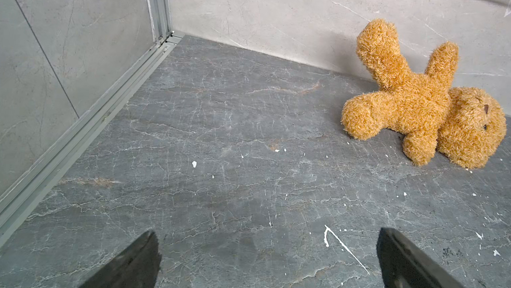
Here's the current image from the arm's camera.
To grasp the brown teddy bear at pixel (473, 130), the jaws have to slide right.
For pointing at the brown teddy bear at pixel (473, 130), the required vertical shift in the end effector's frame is down.
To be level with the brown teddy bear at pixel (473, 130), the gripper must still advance 26cm.
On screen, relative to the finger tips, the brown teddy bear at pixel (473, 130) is higher.
